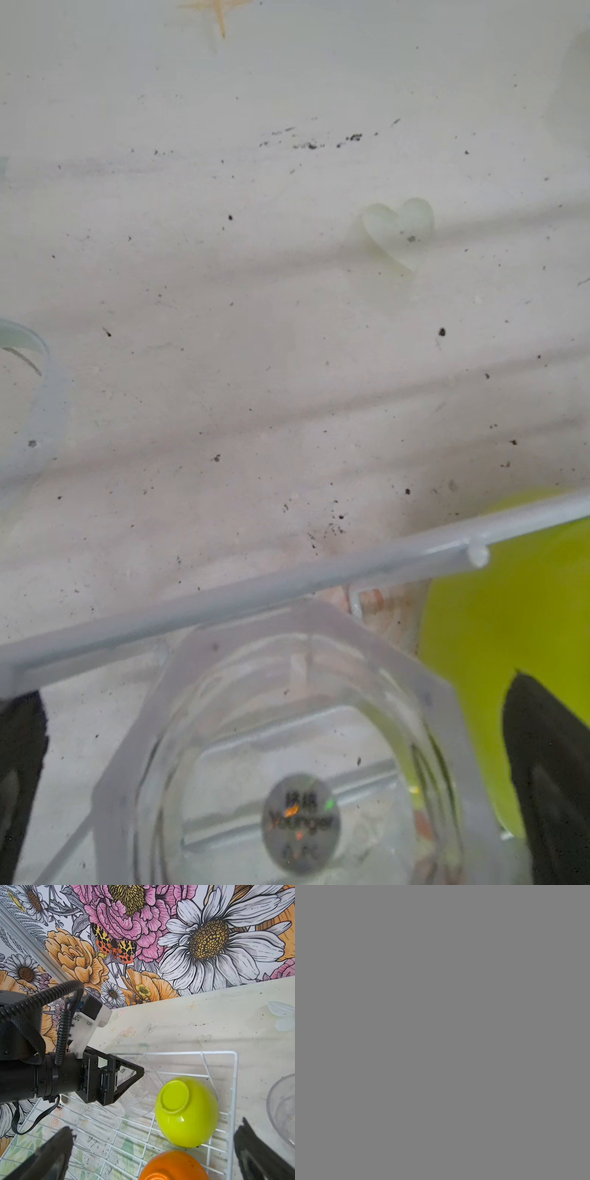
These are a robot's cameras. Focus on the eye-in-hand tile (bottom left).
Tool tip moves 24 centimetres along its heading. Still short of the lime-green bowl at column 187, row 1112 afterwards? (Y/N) N
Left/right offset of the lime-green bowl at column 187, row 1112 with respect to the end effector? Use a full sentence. Lining my fingers up with the lime-green bowl at column 187, row 1112 takes a sideways move of 5.2 centimetres to the right.
